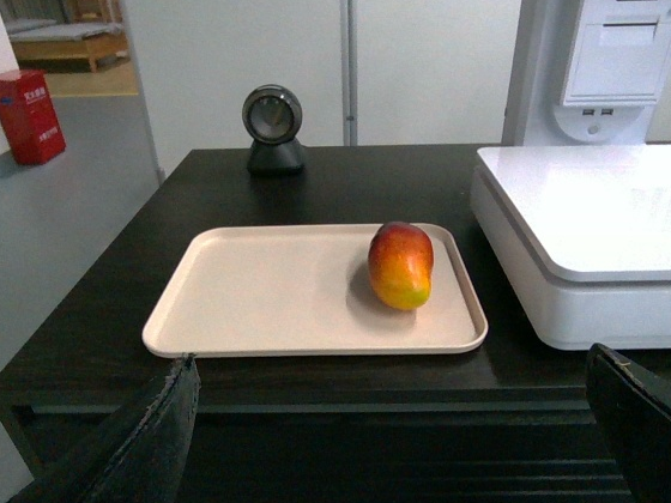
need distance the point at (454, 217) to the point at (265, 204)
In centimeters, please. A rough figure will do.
26 centimeters
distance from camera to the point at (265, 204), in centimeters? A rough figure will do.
68 centimeters
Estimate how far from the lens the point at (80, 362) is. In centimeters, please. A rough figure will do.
42 centimeters
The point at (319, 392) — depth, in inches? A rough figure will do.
15 inches
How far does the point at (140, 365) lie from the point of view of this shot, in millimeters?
411 millimeters
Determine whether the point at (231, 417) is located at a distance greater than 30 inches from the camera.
No
